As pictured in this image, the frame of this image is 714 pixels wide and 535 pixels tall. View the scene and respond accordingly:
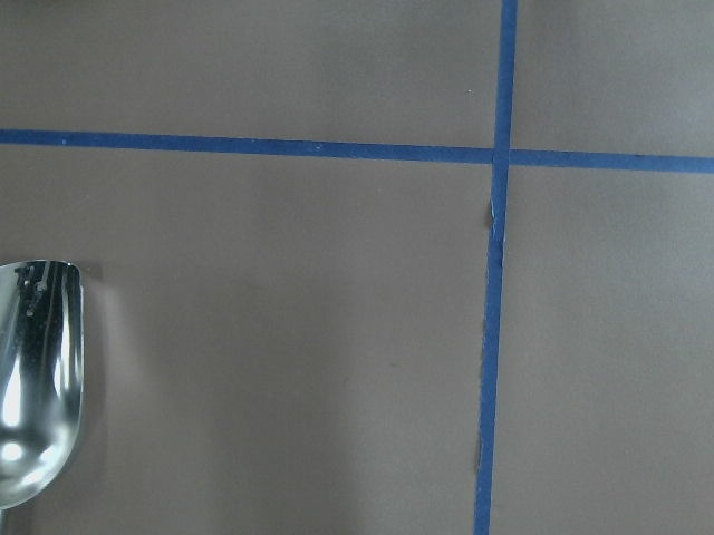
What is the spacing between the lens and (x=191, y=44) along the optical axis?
341 millimetres

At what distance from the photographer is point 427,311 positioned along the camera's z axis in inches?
13.25

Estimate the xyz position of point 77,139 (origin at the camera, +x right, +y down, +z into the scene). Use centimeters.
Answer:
(-18.7, -8.4, 34.3)

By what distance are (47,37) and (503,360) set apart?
37.1cm

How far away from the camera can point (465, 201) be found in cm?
33.5

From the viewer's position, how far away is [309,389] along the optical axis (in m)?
0.339

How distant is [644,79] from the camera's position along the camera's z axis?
1.088ft

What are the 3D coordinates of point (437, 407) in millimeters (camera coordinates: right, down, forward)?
(52, 92, 336)

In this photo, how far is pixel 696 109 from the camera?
33.1 centimetres

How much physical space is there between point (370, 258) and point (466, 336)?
0.080 meters

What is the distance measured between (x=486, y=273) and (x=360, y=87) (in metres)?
0.147

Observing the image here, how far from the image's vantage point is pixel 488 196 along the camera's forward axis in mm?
335

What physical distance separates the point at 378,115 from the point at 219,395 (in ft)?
0.696

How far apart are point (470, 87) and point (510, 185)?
69 millimetres

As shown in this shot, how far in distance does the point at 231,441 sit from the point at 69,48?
11.17 inches

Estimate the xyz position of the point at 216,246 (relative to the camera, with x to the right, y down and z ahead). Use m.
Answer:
(-0.093, -0.013, 0.341)

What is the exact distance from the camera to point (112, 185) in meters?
0.343

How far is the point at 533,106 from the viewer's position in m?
0.334
